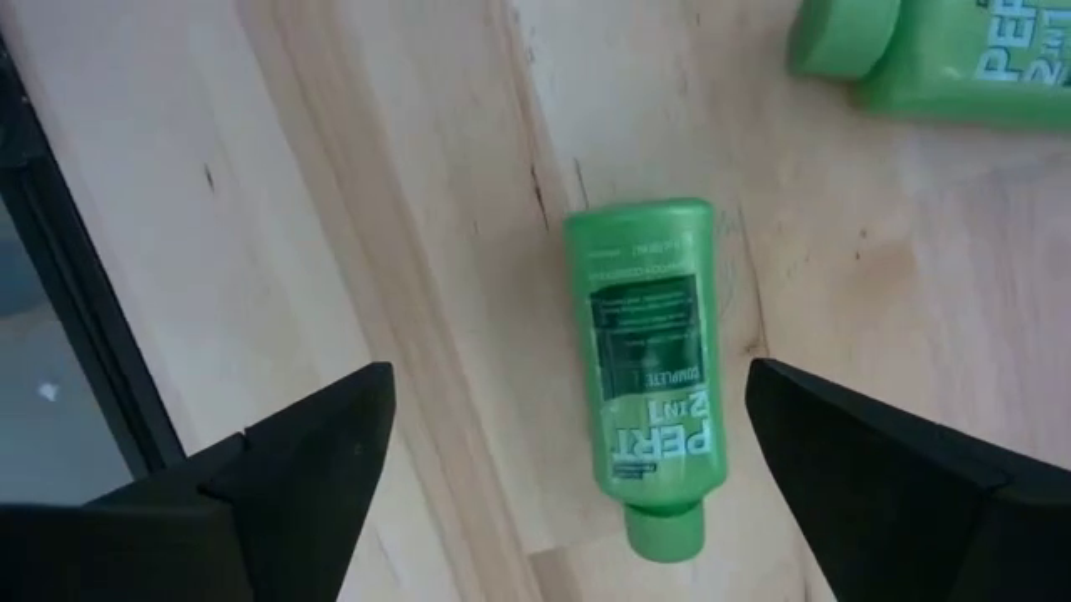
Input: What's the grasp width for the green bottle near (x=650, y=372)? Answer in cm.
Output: 3.2 cm
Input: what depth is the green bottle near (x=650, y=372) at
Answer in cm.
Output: 13.4 cm
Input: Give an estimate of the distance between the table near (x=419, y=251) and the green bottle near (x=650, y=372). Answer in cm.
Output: 7.4 cm
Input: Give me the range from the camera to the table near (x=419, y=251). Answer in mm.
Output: 159 mm
